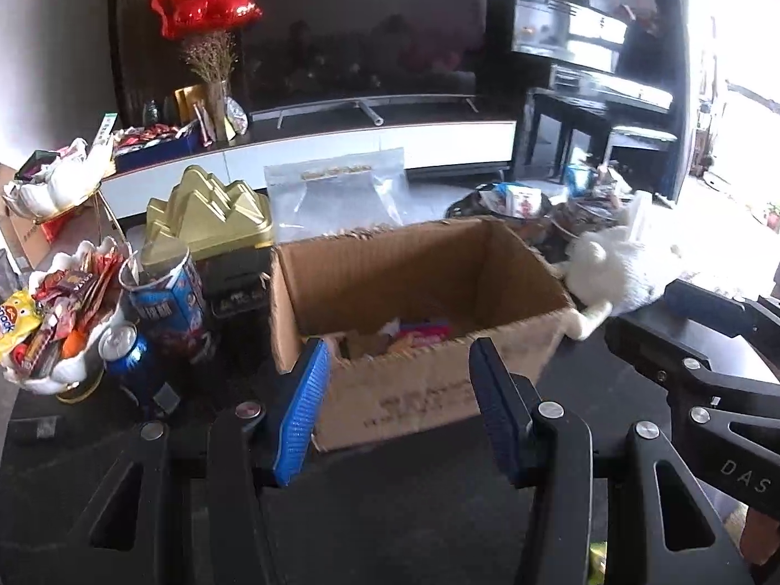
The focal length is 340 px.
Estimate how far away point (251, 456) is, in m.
0.061
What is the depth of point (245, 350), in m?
0.391
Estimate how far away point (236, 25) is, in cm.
99.2
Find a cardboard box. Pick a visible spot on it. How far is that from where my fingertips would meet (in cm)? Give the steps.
Where the fingertips would meet: at (398, 347), depth: about 13.1 cm
Cardboard box: at (473, 273), depth: about 39.8 cm
Ahead = object depth - fingertip depth = 39.8 - 13.1 = 26.7 cm
Right of the fingertips: about 8.8 cm
Down from the fingertips: about -1.7 cm
Total distance = sqrt(ahead^2 + right^2 + down^2) = sqrt(26.7^2 + 8.8^2 + (-1.7)^2) = 28.2 cm
